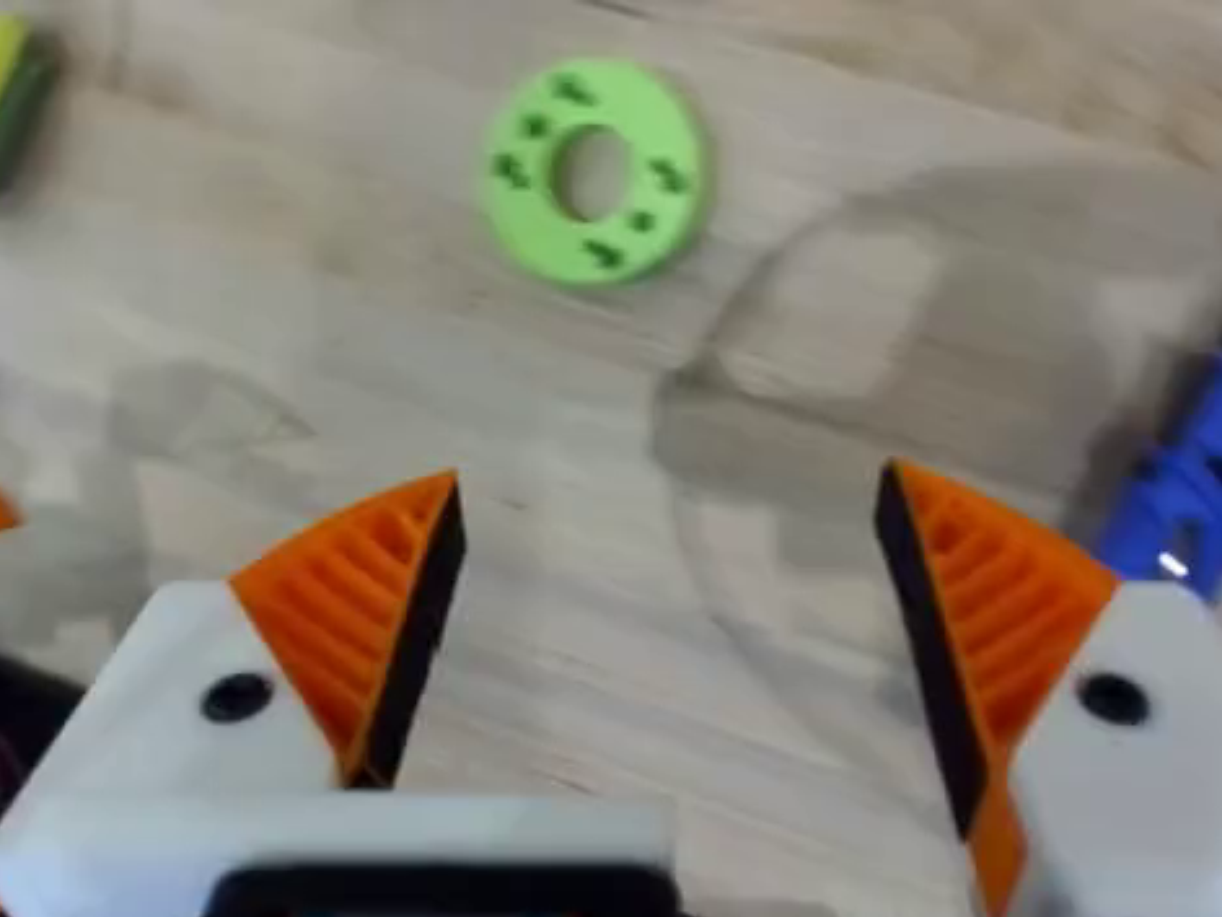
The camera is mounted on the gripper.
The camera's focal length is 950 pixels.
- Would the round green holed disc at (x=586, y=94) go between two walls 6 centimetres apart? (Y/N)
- N
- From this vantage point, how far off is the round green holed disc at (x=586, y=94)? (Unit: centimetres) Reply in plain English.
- From the lens, the round green holed disc at (x=586, y=94) is about 37.4 centimetres away.
